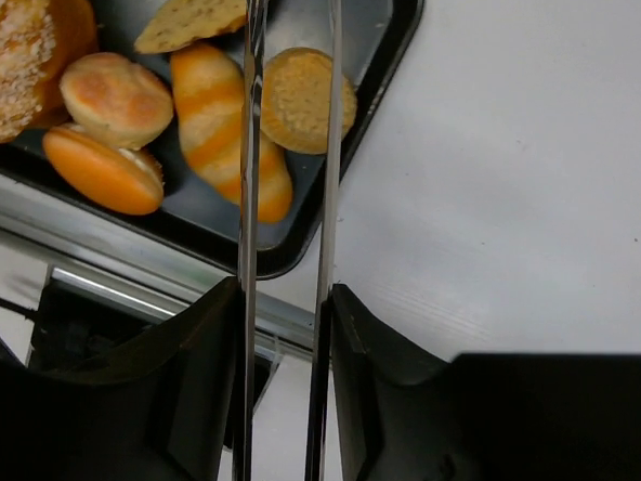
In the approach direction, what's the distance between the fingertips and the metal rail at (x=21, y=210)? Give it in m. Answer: 0.150 m.
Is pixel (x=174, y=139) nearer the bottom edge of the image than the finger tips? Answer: No.
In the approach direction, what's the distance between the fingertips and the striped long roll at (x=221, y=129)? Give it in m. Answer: 0.144 m.
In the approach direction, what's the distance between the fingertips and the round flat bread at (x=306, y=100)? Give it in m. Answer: 0.148 m.
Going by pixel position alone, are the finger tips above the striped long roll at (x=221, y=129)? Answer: No.
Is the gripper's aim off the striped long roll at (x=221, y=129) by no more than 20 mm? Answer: No.
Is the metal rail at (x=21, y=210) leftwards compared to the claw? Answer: Yes.
